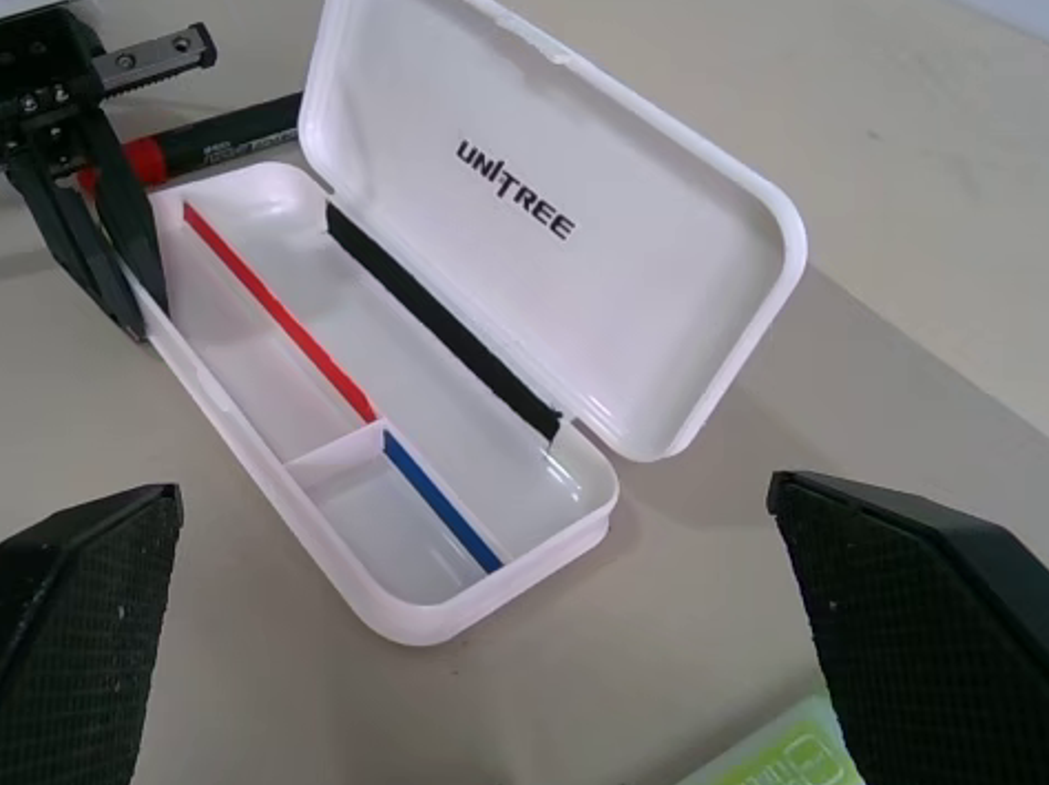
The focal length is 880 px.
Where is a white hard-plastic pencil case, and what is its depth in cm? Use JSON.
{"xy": [527, 257], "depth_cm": 26.2}
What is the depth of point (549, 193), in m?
0.250
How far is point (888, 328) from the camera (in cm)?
33.0
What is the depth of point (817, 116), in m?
0.446
